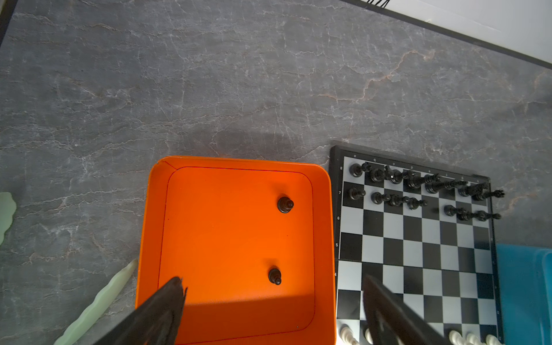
In this gripper-camera shot, is the orange tray @ [217, 231] positioned within 300 mm of the fingertips, measured point to point? Answer yes or no. Yes.
To close up the space between the gripper and the black pawn @ [357, 192], which way should the gripper move sideways? Right.
In the image, to move the black pawn @ [357, 192] to the pale green utensil @ [77, 328], is the direction down or up? Down.
Direction check: does moving the pale green utensil @ [77, 328] to the board @ [430, 254] mean going left or right in the image? Right.
